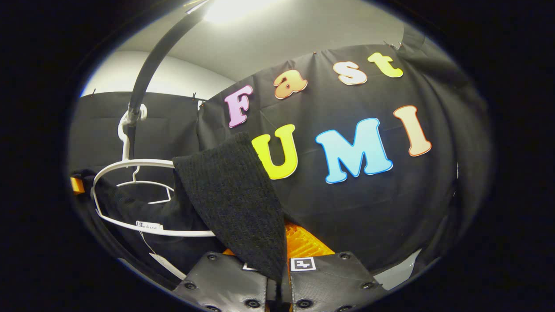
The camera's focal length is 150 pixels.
As for the spot at 327,64 and the spot at 380,192, the farther away is the spot at 327,64.
Taking depth into account, the spot at 207,117 and the spot at 313,138 are 873 millimeters apart.
The estimated depth of the spot at 342,133 from the camera is 644 millimeters.
A straight line from the spot at 327,64 to the spot at 380,192 would be 930 millimeters long.
Comparing the spot at 330,69 with the spot at 378,94, the object at greater depth is the spot at 330,69.
In camera coordinates, the spot at 313,138 has a depth of 713 millimeters.
As the crow flies, the spot at 330,69 to the spot at 342,133 is 512 millimeters.
